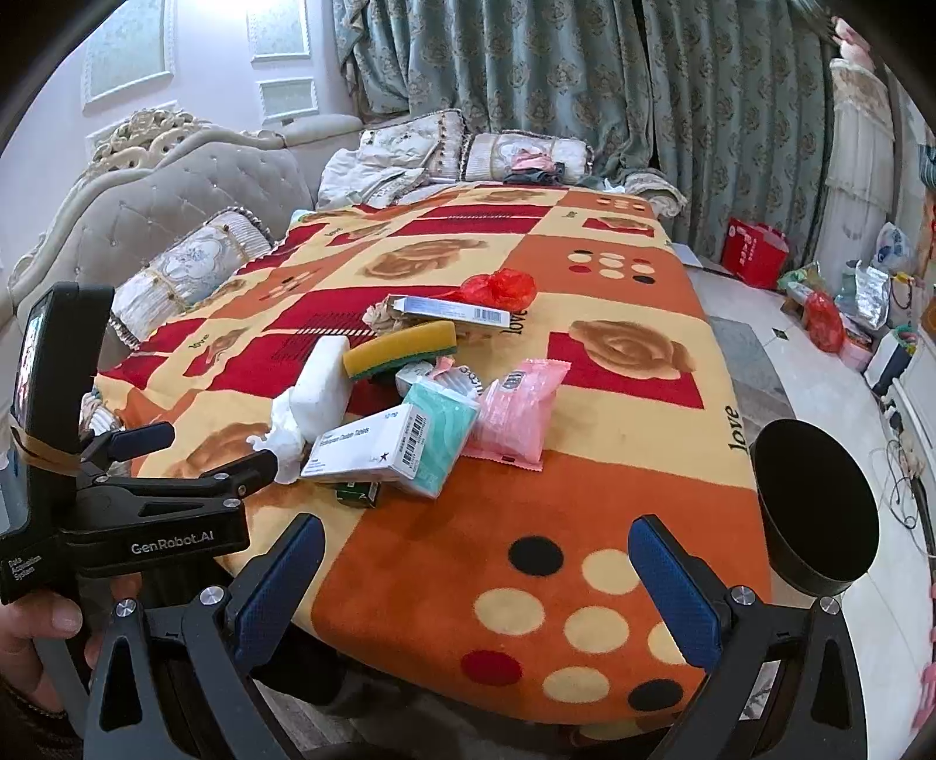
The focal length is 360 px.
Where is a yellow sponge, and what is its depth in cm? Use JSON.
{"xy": [433, 339], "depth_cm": 29.5}
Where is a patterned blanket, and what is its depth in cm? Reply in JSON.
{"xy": [502, 594], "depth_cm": 20.2}
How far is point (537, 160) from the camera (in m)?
1.254
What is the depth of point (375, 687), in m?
0.509
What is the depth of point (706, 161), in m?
1.329
